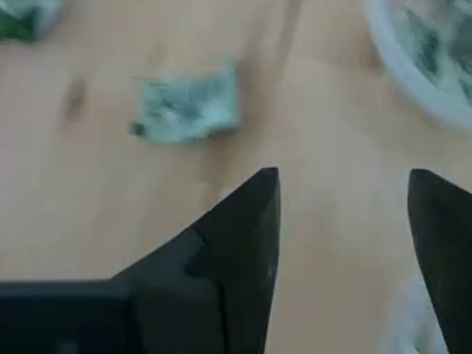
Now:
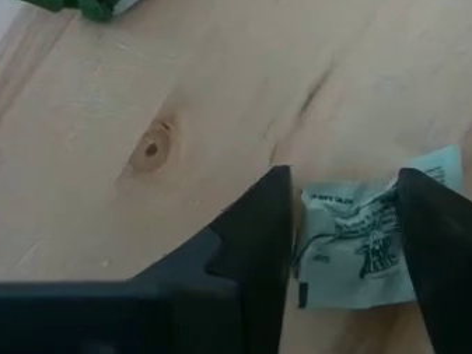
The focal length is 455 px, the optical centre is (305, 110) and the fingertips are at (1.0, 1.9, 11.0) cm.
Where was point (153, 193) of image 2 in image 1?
[79, 123]
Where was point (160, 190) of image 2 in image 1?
[82, 123]
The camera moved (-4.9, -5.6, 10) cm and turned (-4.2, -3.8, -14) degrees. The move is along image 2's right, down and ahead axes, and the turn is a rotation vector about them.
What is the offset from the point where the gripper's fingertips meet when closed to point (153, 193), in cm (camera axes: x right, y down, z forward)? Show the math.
Same point in image 1: (79, 123)
Lens distortion: small
With the camera's turn undone = (79, 123) rotated by (4.2, 3.8, 14) degrees = (122, 40)
Disparity in y = 40 - 193 = -153 px
Pixels from centre = 40 - 110 = -70 px
Depth = (focal length * move down - pixels from centre * move ahead) / disparity = (455 * (-5.6) - (-70) * 10) / (-153) = (-2548 - (-700)) / (-153) = -1848 / (-153) = 12.1 cm
Right of the camera = (x - centre x) * depth / focal length = (153 - 305) * 12.1 / 455 = -4.0 cm
Down from the camera = (y - centre y) * depth / focal length = (193 - 110) * 12.1 / 455 = 2.2 cm
From the fingertips = (right, down, depth) - fingertips = (-4.0, 2.2, 12.1) - (1.0, 1.9, 11.0) = (-5.0, 0.3, 1.1) cm
If I closed now, would that point be between the fingertips? no
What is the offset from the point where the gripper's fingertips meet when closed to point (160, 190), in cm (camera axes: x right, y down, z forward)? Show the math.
Same point in image 1: (82, 123)
Lens distortion: small
With the camera's turn undone = (82, 123) rotated by (4.2, 3.8, 14) degrees = (124, 41)
Disparity in y = 41 - 190 = -149 px
Pixels from centre = 41 - 110 = -69 px
Depth = (focal length * move down - pixels from centre * move ahead) / disparity = (455 * (-5.6) - (-69) * 10) / (-149) = (-2548 - (-690)) / (-149) = -1858 / (-149) = 12.5 cm
Right of the camera = (x - centre x) * depth / focal length = (160 - 305) * 12.5 / 455 = -4.0 cm
Down from the camera = (y - centre y) * depth / focal length = (190 - 110) * 12.5 / 455 = 2.2 cm
From the fingertips = (right, down, depth) - fingertips = (-4.0, 2.2, 12.5) - (1.0, 1.9, 11.0) = (-5.0, 0.3, 1.5) cm
If I closed now, would that point be between the fingertips? no
